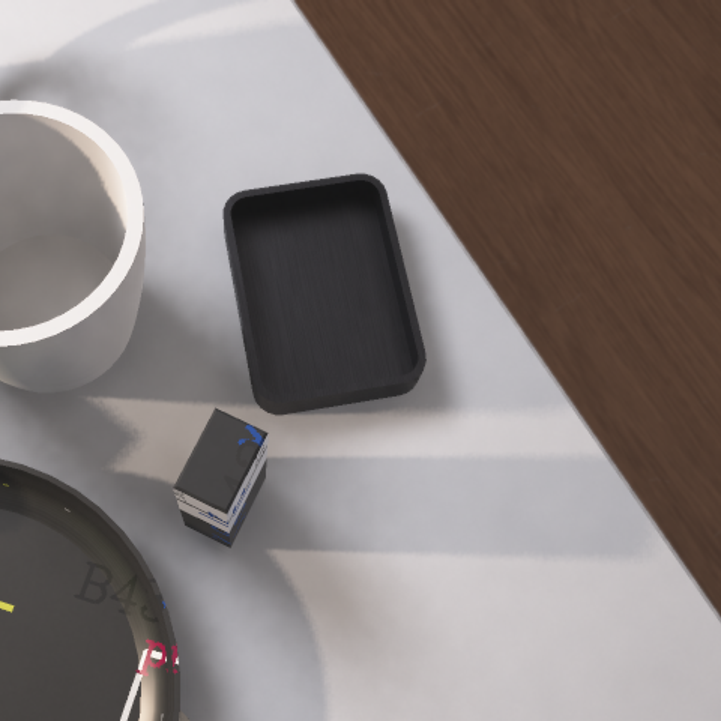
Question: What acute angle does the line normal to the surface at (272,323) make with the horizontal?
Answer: 90 degrees.

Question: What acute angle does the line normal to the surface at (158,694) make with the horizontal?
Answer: 52 degrees.

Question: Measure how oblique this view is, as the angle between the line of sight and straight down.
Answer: 20 degrees.

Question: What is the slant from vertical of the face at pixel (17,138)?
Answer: 4 degrees.

